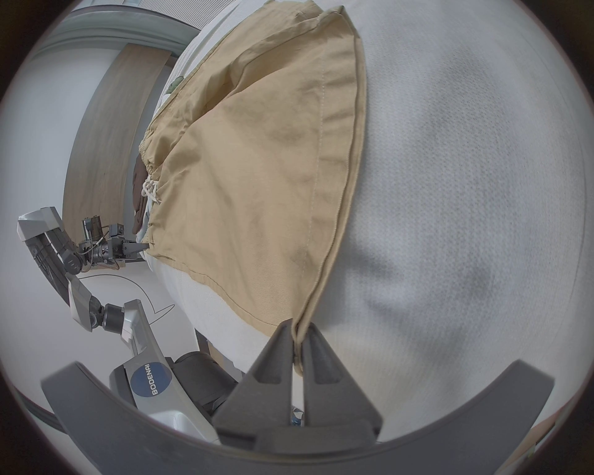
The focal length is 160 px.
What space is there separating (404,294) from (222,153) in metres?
0.164

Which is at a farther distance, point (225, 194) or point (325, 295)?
point (225, 194)

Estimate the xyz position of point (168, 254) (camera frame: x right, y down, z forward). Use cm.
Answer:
(-22.7, 2.9, 23.7)

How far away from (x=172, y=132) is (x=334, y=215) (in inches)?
13.00

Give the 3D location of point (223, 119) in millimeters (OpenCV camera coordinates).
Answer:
(-67, -109, 119)

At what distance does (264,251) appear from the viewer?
4.24 inches

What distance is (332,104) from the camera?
0.072 m

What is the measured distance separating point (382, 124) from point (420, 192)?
0.130 feet

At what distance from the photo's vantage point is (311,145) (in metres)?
0.085

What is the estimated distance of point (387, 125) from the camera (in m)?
0.064

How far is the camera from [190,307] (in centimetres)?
23.0

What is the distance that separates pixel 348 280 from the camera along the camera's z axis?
85 mm

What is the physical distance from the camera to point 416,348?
0.062m

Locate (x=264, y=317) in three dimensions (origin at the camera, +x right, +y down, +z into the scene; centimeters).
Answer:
(-2.4, 6.0, 11.4)

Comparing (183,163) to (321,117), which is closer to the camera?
(321,117)

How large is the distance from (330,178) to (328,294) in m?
0.065

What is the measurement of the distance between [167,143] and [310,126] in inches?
12.18

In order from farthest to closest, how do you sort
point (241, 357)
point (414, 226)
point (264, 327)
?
point (241, 357) → point (264, 327) → point (414, 226)

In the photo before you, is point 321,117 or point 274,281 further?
point 274,281

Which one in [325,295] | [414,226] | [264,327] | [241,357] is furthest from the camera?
[241,357]

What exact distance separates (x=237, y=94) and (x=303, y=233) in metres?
0.129

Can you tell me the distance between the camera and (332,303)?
90 millimetres

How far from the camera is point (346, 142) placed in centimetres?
7.1
